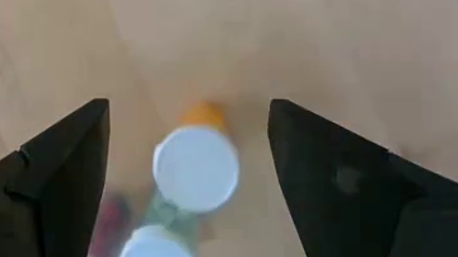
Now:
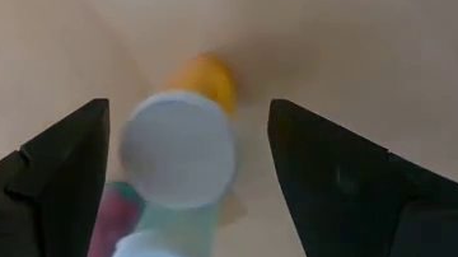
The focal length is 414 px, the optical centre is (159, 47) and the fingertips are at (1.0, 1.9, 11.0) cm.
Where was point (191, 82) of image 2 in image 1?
[200, 120]
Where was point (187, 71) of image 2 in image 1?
[193, 112]
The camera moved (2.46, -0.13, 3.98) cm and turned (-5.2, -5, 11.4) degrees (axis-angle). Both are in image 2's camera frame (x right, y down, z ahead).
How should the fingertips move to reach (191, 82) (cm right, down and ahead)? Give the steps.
Match in image 1: (200, 120)
Lens distortion: small
Corrected for the turn = (200, 120) rotated by (5.2, 5, -11.4) degrees = (246, 70)
Shift in x = 246 − 191 = 55 px
Pixels from centre = 246 − 159 = 87 px
Depth = (focal length × move right − pixels from centre × move ahead) ÷ shift = (414 × 2.46 − 87 × 3.98) ÷ 55 = (1018.44 − 346.26) ÷ 55 = 672.18 ÷ 55 = 12.2 cm
Right of the camera = (x − centre x) × depth ÷ focal length = (191 − 159) × 12.2 ÷ 414 = 0.9 cm
Down from the camera = (y − centre y) × depth ÷ focal length = (82 − 47) × 12.2 ÷ 414 = 1.0 cm
Offset = (right, down, depth) − fingertips = (0.9, 1.0, 12.2) − (1.0, 1.9, 11.0) = (-0.1, -0.9, 1.2) cm
Would the fingertips close on that exact spot? no
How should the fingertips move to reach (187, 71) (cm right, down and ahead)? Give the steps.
Match in image 1: (193, 112)
Lens distortion: small
Corrected for the turn = (193, 112) rotated by (5.2, 5, -11.4) degrees = (238, 63)
Shift in x = 238 − 187 = 51 px
Pixels from centre = 238 − 159 = 79 px
Depth = (focal length × move right − pixels from centre × move ahead) ÷ shift = (414 × 2.46 − 79 × 3.98) ÷ 51 = (1018.44 − 314.42) ÷ 51 = 704.02 ÷ 51 = 13.8 cm
Right of the camera = (x − centre x) × depth ÷ focal length = (187 − 159) × 13.8 ÷ 414 = 0.9 cm
Down from the camera = (y − centre y) × depth ÷ focal length = (71 − 47) × 13.8 ÷ 414 = 0.8 cm
Offset = (right, down, depth) − fingertips = (0.9, 0.8, 13.8) − (1.0, 1.9, 11.0) = (-0.1, -1.1, 2.8) cm
Would the fingertips close on that exact spot? no
